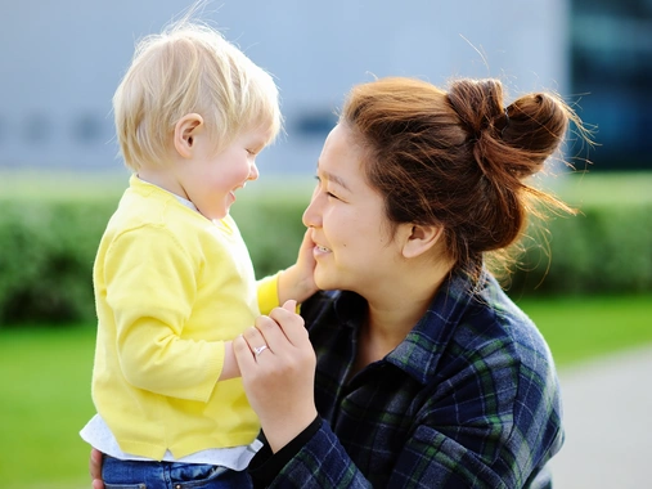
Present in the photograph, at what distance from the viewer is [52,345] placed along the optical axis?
7319 mm

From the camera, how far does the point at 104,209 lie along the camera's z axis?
7.98m

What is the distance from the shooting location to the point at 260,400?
1839 mm

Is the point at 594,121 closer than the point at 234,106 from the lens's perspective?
No

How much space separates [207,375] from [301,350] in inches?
7.3

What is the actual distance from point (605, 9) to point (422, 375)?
1722 cm

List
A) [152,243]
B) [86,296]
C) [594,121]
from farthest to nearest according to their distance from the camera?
[594,121] > [86,296] > [152,243]

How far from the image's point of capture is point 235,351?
1.84 meters

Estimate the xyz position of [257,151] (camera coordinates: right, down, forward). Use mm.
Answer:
(-140, -191, 2007)

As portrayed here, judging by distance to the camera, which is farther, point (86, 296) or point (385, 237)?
point (86, 296)

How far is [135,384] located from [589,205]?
29.3 ft

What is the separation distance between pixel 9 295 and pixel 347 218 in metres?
6.26

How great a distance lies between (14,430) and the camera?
5418mm

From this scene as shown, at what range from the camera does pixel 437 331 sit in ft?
6.71

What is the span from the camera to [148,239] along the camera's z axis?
1807 millimetres

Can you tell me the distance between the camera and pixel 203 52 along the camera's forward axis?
1907 millimetres

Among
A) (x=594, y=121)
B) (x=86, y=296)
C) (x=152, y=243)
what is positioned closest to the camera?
(x=152, y=243)

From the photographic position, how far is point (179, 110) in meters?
1.86

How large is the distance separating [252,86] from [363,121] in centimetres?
27

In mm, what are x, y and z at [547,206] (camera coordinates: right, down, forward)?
(530, -91, 2337)

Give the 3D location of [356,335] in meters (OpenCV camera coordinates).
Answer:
(0.07, 0.21, 2.27)

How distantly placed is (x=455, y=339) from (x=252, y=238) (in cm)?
641
